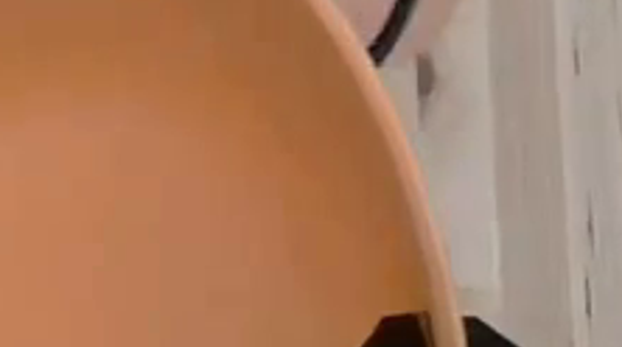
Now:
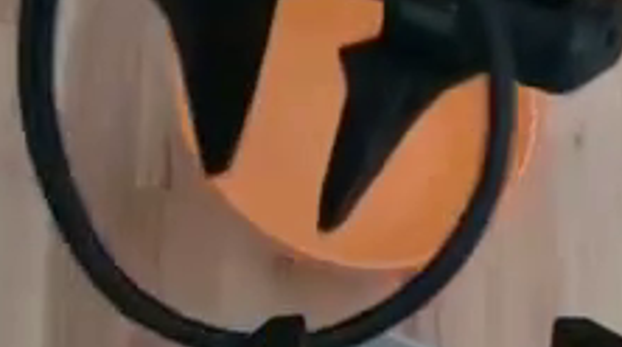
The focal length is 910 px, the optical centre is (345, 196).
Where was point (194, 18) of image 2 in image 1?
moved
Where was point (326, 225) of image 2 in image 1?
moved
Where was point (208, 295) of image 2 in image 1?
out of view
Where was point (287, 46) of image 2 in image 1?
out of view
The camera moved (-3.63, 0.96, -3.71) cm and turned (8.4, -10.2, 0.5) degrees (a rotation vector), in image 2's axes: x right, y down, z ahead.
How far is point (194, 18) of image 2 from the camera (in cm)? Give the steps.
Match in image 1: it moved, so can't triangulate
Depth by eye ≈ 28.3 cm
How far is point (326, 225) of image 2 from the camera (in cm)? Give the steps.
Match in image 1: it moved, so can't triangulate
Depth by eye ≈ 29.5 cm
